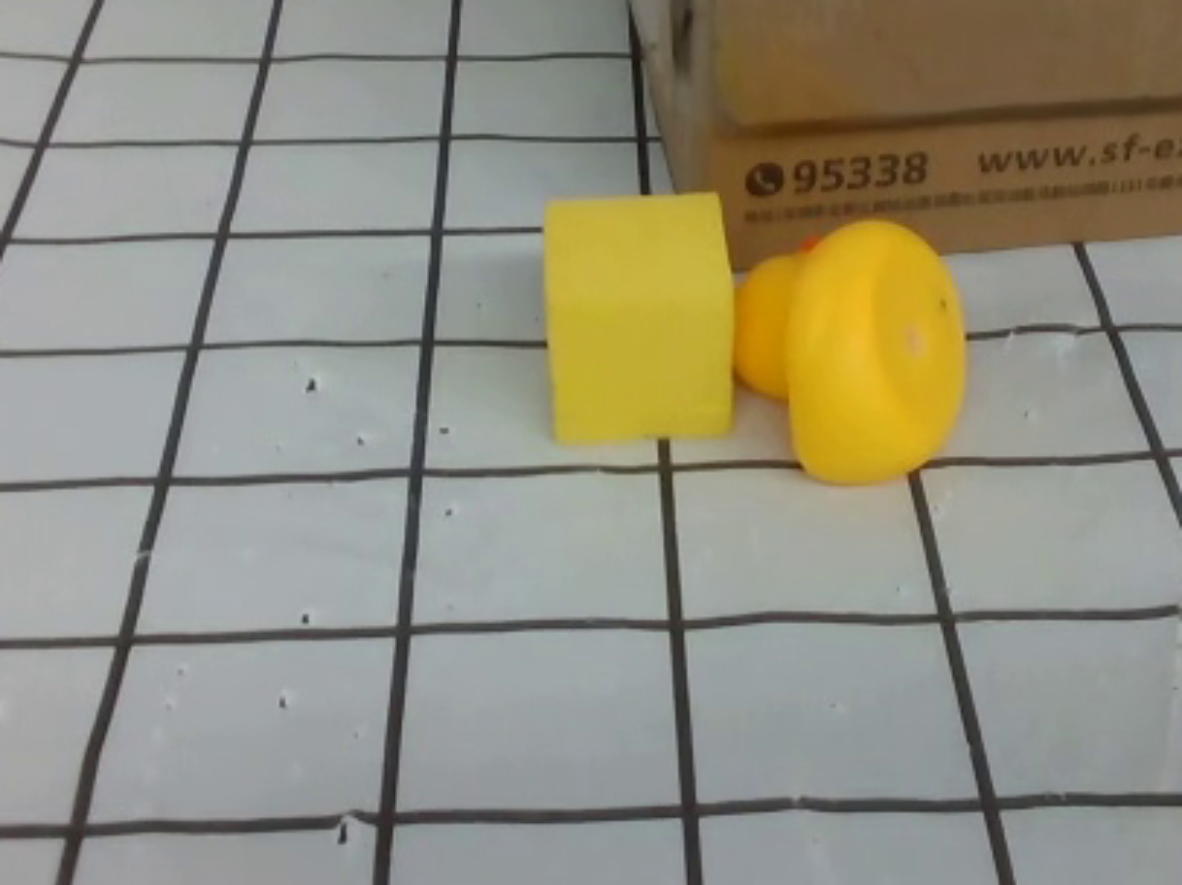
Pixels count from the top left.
Prompt: In this picture, how far from the camera is the yellow rounded plastic toy at pixel [851, 324]?
Response: The image puts the yellow rounded plastic toy at pixel [851, 324] at a depth of 31.9 cm.

Prompt: Please work out how wide the yellow foam cube at pixel [639, 266] is.
Response: A grasp on the yellow foam cube at pixel [639, 266] requires a jaw opening of about 3.5 cm.

